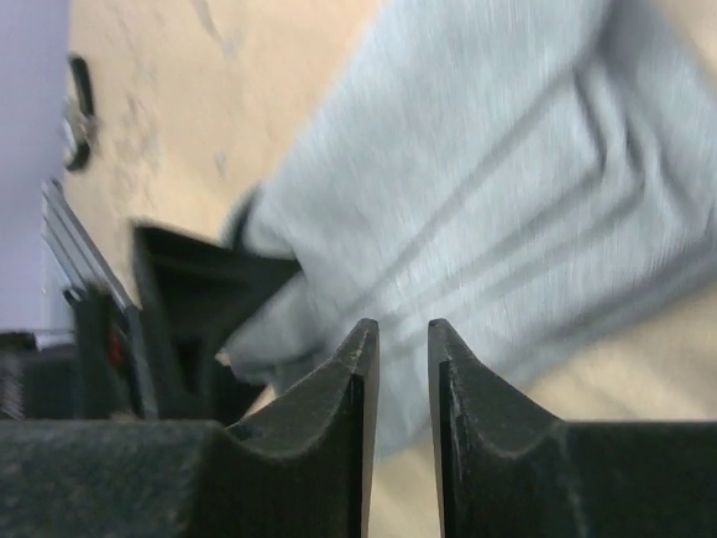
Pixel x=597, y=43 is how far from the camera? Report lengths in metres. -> About 0.156 metres.
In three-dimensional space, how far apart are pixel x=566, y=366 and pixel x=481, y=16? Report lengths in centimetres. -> About 12.4 centimetres, straight-line.
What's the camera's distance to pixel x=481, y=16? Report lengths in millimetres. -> Approximately 183 millimetres.
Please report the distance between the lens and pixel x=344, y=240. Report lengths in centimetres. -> 25.0 centimetres or so.
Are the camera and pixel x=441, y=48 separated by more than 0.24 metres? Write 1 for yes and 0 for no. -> 0
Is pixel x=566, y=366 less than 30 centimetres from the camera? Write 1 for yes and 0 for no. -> 1
